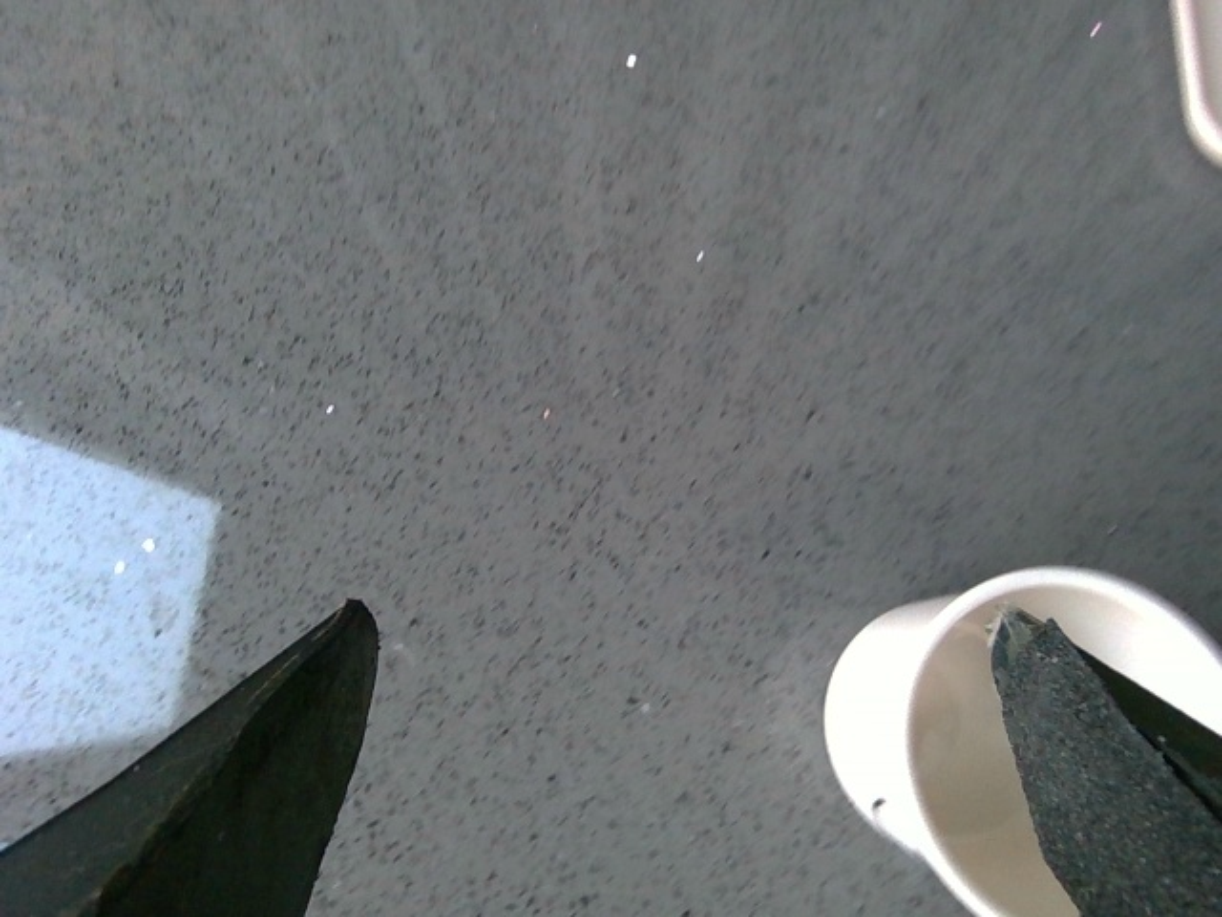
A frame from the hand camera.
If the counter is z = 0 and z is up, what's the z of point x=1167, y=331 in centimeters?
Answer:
Its height is 0.0 cm.
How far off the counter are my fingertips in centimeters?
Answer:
The tips are 18.3 cm up.
